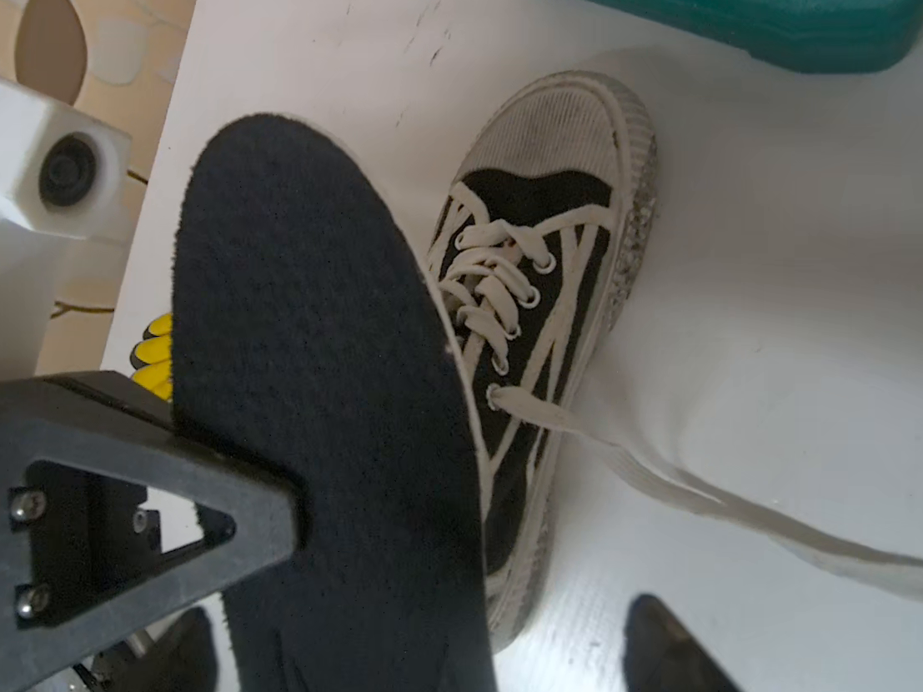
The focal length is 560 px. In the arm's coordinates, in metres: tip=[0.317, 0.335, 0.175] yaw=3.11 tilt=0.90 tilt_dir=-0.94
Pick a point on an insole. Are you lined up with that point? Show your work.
Insole: at (328, 394)
Spot straight below the gripper: (664, 532)
Offset right in the image: about -0.033 m
Offset up in the image: about 0.041 m
Image right, in the arm's axes = (cos(yaw), sin(yaw)) = (cos(3.11), sin(3.11)) = (-1.000, 0.032)
Image up, in the arm's axes = (-sin(yaw), cos(yaw)) = (-0.032, -1.000)
Move = offset right * image right + offset up * image up = -0.033 * (-1.000, 0.032) + 0.041 * (-0.032, -1.000) = (0.032, -0.042) m
Goal = tip + move = (0.317, 0.335) + (0.032, -0.042) = (0.349, 0.293) m
Distance to move = sqrt(0.032^2 + (-0.042)^2) = 0.053 m
Lined up (within 0.02 m)? 0.053 >= 0.02, so no
